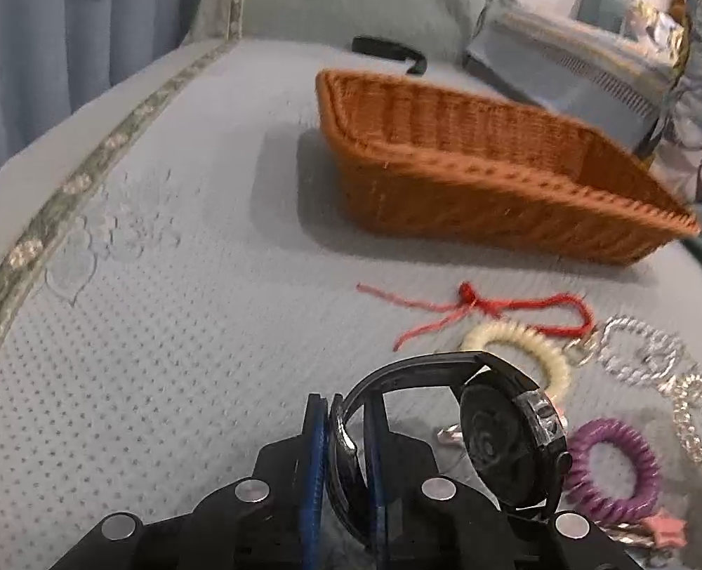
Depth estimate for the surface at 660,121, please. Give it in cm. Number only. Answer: 42.8
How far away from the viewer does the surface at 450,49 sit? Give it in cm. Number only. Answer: 103.7
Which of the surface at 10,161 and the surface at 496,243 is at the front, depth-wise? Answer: surface at 496,243
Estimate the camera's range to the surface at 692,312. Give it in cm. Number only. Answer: 27.7
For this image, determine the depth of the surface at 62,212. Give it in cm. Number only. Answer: 24.2
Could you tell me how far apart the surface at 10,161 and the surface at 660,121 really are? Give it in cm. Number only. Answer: 76.4
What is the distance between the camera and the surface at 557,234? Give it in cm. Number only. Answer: 25.7
